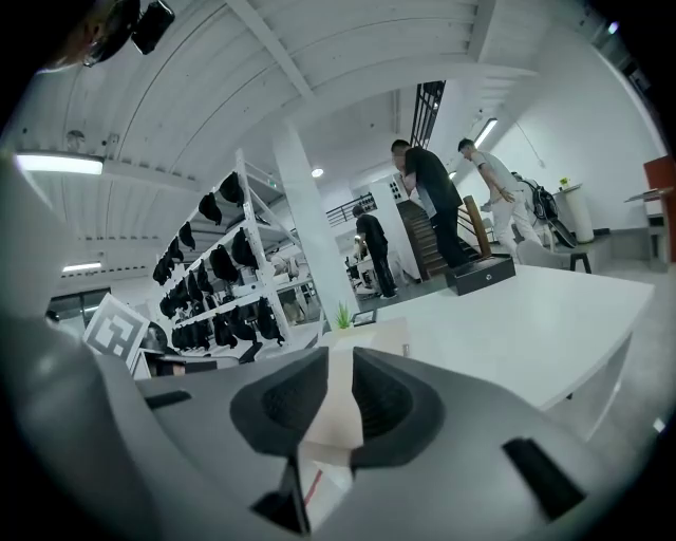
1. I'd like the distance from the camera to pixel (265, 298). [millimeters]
Close to 855 mm.
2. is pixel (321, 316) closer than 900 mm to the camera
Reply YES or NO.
NO
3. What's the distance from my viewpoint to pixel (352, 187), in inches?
About 246.0 in.
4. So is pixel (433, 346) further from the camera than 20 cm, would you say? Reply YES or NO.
YES
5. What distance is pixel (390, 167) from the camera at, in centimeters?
The depth is 586.8 cm.
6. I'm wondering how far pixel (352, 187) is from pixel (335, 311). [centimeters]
Straight line: 629.9 cm.
